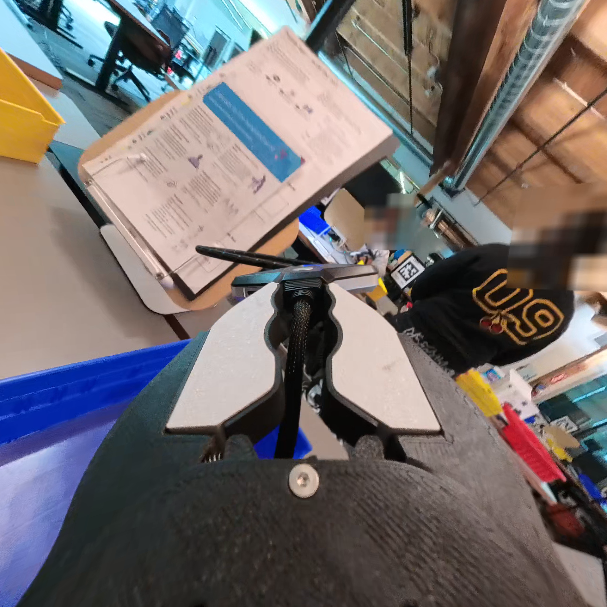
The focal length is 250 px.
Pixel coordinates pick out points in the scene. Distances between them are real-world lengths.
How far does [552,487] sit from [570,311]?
4299 mm

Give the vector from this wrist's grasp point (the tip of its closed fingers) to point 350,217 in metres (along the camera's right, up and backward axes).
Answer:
(0.285, 0.514, -1.404)

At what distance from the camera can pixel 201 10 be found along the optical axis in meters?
4.59

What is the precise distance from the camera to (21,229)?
15.05 inches

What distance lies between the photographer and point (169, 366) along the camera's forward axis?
0.261ft

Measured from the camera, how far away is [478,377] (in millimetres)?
1651

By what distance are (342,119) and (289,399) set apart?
0.49m

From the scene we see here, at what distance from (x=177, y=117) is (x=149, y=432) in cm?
52.2

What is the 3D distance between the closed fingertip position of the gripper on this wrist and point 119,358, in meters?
0.23

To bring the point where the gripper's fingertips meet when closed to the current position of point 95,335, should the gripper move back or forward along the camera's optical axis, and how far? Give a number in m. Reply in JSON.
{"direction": "forward", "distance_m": 0.213}

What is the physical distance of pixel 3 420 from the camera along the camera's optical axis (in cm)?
21.2

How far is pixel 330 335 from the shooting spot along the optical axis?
104 mm

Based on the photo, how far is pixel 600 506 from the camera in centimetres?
327.5

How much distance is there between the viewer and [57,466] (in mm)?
249

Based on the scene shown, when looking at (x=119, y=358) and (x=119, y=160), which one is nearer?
(x=119, y=358)

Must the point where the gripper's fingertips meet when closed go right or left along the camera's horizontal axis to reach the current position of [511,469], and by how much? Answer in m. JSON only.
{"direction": "right", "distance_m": 0.045}

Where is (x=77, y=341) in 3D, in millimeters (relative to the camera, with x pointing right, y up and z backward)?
(-300, -50, -339)

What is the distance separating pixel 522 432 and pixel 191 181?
2065 millimetres

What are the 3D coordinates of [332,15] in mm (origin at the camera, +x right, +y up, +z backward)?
(72, 718, -635)

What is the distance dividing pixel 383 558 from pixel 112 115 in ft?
11.65

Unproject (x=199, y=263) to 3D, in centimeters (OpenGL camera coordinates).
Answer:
(-15.9, 6.0, -38.8)

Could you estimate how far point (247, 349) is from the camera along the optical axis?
86 mm

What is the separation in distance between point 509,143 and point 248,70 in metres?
5.33

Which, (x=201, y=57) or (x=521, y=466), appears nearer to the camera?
(x=521, y=466)

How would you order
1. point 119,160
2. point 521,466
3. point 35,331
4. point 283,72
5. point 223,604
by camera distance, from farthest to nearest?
point 521,466
point 283,72
point 119,160
point 35,331
point 223,604

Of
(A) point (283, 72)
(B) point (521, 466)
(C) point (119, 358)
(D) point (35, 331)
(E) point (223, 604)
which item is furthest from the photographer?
(B) point (521, 466)

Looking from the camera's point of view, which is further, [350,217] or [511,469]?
[350,217]
